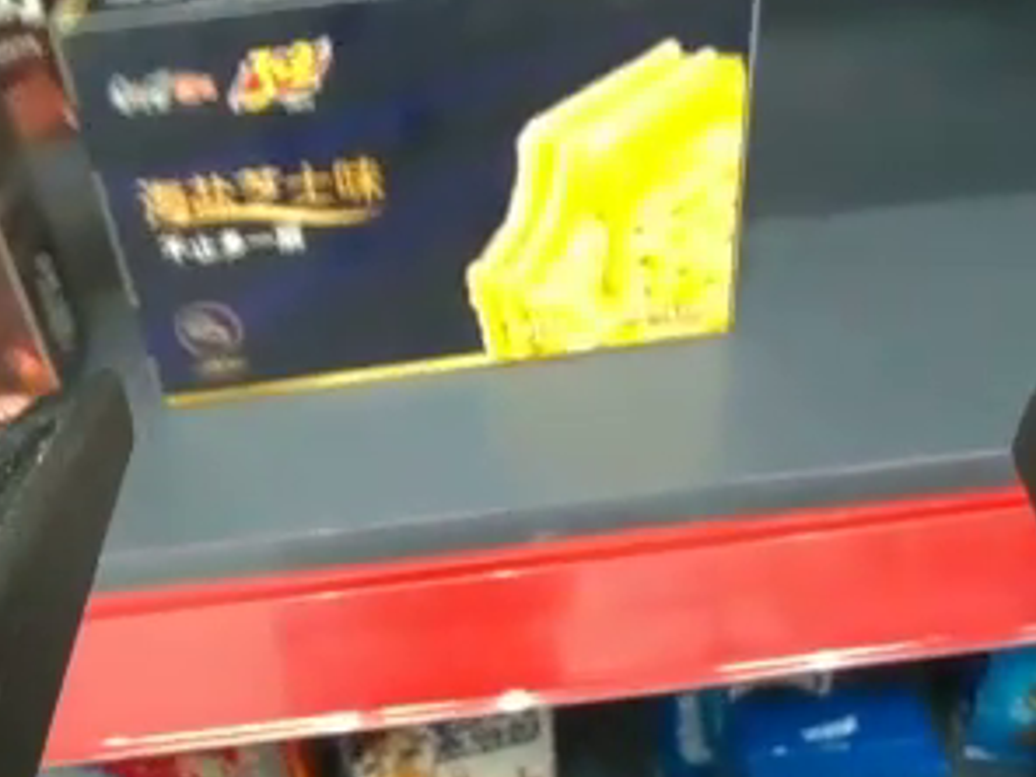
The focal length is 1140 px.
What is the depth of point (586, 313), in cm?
30.5
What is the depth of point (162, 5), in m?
0.246
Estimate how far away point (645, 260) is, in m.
0.297
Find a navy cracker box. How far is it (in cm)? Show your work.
Position in the image: (418, 134)
Edges: (105, 197), (748, 118)
Apparent size = √((748 − 105)² + (197 − 118)²) = 648 px
True size ≈ 15.4 cm
Depth = focal length × true size / apparent size = 1140 × 15.4 / 648 = 27.1 cm
